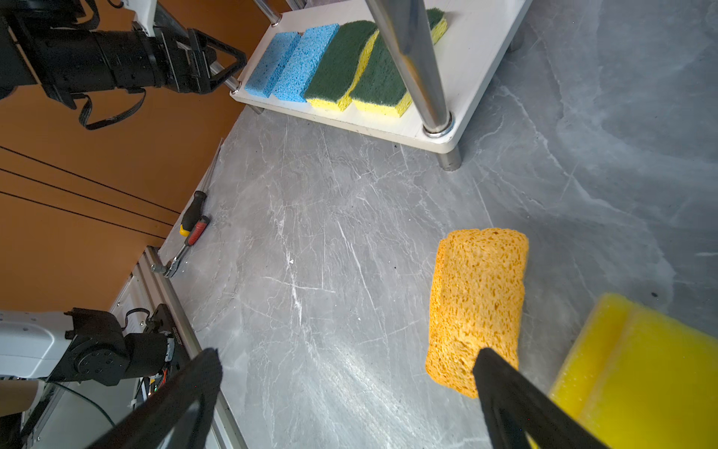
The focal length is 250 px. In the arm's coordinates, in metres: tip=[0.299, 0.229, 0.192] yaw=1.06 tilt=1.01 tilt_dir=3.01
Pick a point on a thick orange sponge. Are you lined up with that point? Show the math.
Thick orange sponge: pixel (478, 303)
Where the gripper would land if lowered straight down: (427, 352)
Error right in the image ≈ 0.040 m
Error up in the image ≈ 0.029 m
Image right, in the arm's axes = (cos(yaw), sin(yaw)) = (cos(1.06), sin(1.06)) = (0.489, 0.872)
Image up, in the arm's axes = (-sin(yaw), cos(yaw)) = (-0.872, 0.489)
Move = error right × image right + error up × image up = 0.040 × (0.489, 0.872) + 0.029 × (-0.872, 0.489) = (-0.006, 0.049) m
New position = tip + move = (0.299, 0.229) + (-0.006, 0.049) = (0.293, 0.278) m
Length of the move = √((-0.006)² + 0.049²) = 0.049 m
Lined up (within 0.02 m)? 0.049 ≥ 0.02, so no
